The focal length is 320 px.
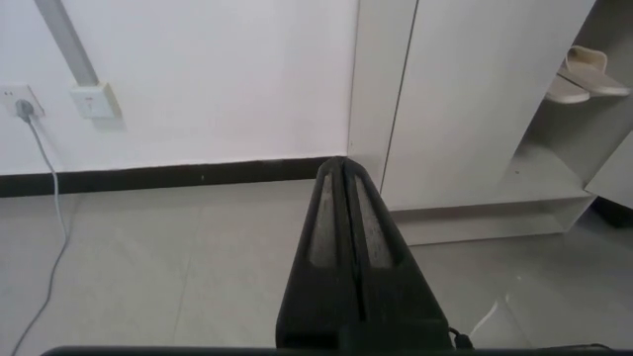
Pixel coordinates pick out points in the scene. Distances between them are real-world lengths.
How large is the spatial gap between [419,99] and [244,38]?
16.62 inches

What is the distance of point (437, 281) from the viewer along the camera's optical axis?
766 mm

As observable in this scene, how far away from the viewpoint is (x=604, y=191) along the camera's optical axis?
2.422 ft

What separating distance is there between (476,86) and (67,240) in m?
1.001

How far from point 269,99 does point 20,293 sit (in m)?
0.731

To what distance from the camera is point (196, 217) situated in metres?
0.877

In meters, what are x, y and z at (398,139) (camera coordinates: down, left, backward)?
(-0.077, -0.149, -0.578)

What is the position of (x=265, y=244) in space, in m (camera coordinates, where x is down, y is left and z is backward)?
(0.160, 0.128, -0.823)

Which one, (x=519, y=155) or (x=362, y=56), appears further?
(x=519, y=155)

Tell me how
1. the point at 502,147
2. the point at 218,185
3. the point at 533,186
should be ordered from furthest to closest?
the point at 218,185 → the point at 533,186 → the point at 502,147

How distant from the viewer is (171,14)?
666 millimetres

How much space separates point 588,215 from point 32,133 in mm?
1530

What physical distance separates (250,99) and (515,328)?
2.667ft

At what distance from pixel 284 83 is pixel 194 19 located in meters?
0.238

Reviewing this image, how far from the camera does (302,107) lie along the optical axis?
837mm

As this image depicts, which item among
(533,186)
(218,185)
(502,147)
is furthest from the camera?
(218,185)

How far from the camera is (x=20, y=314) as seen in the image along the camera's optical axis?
0.691m

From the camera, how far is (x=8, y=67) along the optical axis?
0.695 meters

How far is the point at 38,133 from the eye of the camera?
797mm

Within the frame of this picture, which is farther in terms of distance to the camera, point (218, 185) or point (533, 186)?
point (218, 185)

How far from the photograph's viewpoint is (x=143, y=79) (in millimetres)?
744

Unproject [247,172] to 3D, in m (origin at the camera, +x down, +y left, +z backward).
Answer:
(-0.029, 0.198, -0.937)
